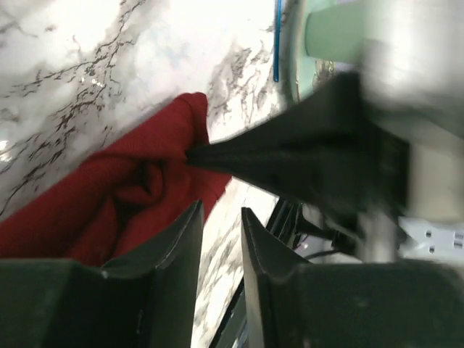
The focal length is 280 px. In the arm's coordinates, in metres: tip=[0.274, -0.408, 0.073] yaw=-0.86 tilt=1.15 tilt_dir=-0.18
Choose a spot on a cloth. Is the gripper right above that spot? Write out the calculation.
Cloth: pixel (131, 188)
Where the gripper would land: (166, 200)
Offset right in the image ~ -0.020 m
Offset up in the image ~ 0.012 m
Image right, in the arm's axes = (cos(yaw), sin(yaw)) = (cos(-0.86), sin(-0.86)) = (0.652, -0.758)
Image up, in the arm's axes = (-sin(yaw), cos(yaw)) = (0.758, 0.652)
Move = offset right * image right + offset up * image up = -0.020 * (0.652, -0.758) + 0.012 * (0.758, 0.652) = (-0.004, 0.023) m
New position = tip + move = (0.274, -0.408) + (-0.004, 0.023) = (0.270, -0.385) m
Distance to move = sqrt((-0.004)**2 + 0.023**2) = 0.023 m
Lined up (within 0.02 m)? 0.023 >= 0.02, so no
